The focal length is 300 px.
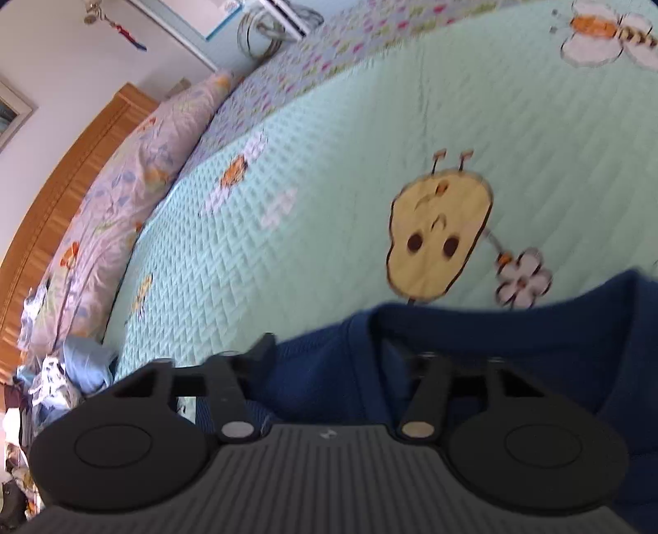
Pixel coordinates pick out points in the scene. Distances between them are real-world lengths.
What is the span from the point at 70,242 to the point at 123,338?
0.532 metres

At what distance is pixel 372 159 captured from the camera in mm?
271

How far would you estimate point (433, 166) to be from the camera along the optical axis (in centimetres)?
21.9

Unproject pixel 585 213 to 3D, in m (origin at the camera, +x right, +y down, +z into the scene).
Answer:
(0.145, -0.031, 0.127)

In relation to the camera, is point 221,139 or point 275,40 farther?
point 275,40

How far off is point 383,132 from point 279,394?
25.3 centimetres

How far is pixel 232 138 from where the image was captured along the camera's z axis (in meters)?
0.680

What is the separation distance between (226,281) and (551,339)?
31.2cm

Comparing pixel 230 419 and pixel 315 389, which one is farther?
pixel 315 389

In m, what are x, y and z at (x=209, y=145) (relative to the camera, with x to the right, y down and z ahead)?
(-0.362, -0.371, 0.822)

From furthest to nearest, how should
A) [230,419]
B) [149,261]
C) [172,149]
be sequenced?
[172,149] > [149,261] > [230,419]

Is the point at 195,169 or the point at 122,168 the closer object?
the point at 195,169

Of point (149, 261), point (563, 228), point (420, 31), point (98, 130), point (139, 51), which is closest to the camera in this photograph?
point (563, 228)

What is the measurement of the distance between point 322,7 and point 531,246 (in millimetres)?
2076

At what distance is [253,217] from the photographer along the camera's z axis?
0.365 metres

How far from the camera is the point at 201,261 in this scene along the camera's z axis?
0.407m

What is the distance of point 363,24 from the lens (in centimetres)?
58.7

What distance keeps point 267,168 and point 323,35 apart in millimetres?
682

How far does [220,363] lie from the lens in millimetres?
90

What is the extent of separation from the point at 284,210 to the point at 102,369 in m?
0.479

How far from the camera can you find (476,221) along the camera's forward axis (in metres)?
0.175

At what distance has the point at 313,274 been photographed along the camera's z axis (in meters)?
0.246

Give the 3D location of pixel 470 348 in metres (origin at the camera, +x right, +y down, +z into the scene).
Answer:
(0.068, 0.039, 0.135)
